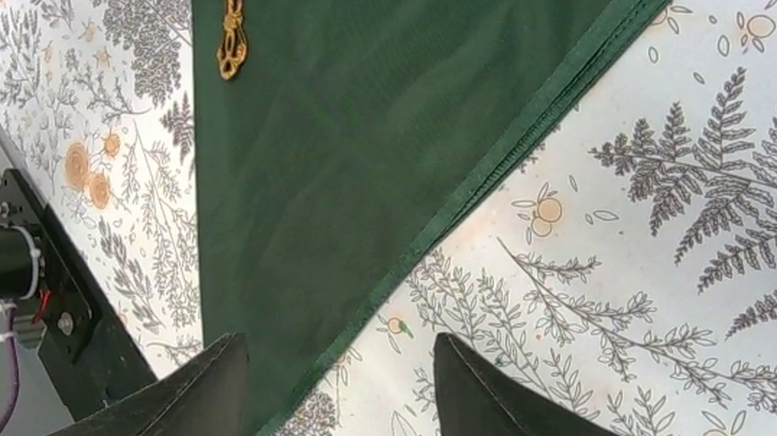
Moving straight along its axis, the tool tip reaches the level of the dark green napkin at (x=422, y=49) after 16.9 cm.
The side offset from the fingertips to the dark green napkin works out to 3.7 cm right.
